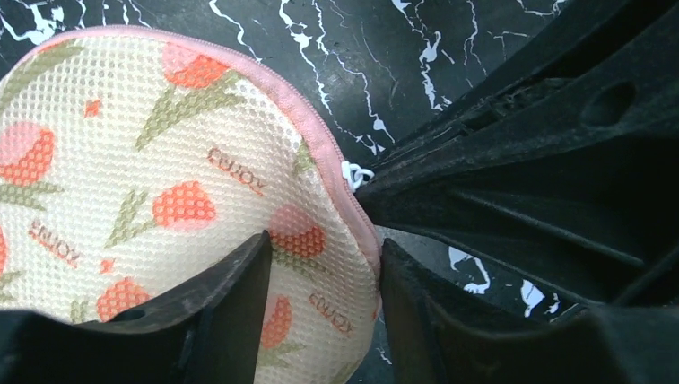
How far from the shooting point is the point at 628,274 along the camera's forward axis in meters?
0.096

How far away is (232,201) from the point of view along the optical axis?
0.133 m

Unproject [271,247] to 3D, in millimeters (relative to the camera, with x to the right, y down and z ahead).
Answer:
(-25, 20, 141)

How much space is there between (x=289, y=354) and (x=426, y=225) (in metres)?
0.077

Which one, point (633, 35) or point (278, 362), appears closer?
point (633, 35)

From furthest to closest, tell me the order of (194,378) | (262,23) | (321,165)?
(262,23), (321,165), (194,378)

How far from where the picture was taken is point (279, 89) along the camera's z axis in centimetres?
12.5

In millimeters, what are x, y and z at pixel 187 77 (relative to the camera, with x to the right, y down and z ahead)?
(-49, -37, 124)

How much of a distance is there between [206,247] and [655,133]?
0.413 ft

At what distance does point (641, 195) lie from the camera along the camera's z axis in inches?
3.52

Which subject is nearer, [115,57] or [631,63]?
[631,63]

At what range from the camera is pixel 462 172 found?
100 mm

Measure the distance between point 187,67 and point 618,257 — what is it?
0.430 feet

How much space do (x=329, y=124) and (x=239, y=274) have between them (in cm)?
15.2

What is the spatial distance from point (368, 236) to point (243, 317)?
0.154 feet

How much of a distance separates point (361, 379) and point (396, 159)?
0.599 feet

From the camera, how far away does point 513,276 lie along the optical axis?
0.857 ft

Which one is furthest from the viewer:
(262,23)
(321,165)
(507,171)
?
(262,23)

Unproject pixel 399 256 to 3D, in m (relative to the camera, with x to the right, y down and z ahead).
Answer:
(0.018, 0.020, 0.119)

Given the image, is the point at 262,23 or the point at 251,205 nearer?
the point at 251,205

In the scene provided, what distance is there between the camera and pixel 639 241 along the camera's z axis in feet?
0.298

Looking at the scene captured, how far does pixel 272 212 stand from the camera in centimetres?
13.4

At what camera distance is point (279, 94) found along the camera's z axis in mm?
125
